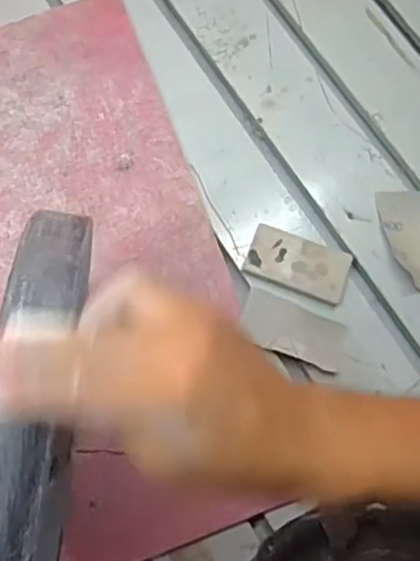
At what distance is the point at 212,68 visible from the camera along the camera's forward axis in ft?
2.095

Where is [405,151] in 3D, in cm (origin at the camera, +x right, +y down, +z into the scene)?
(20.2, -13.7, 63.0)

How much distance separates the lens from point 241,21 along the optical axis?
25.17 inches

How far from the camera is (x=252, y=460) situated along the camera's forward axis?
286 millimetres

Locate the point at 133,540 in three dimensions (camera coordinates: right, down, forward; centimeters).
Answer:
(-6.8, 22.2, 57.6)

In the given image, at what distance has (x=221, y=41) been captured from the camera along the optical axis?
638 mm

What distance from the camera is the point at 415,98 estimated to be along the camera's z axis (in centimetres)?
63.1

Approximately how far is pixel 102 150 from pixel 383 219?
0.964ft

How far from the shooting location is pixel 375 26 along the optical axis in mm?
639

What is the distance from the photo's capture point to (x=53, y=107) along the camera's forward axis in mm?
613

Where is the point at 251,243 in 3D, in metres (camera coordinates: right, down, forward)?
(0.040, -0.040, 0.604)

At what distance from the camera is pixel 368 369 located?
0.604 meters

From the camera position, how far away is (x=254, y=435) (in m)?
0.285

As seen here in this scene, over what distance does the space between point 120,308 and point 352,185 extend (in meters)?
0.385

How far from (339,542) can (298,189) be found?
322mm

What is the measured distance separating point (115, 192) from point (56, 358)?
1.148 feet

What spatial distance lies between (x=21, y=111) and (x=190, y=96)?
179 millimetres

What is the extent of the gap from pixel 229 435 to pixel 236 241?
35.2cm
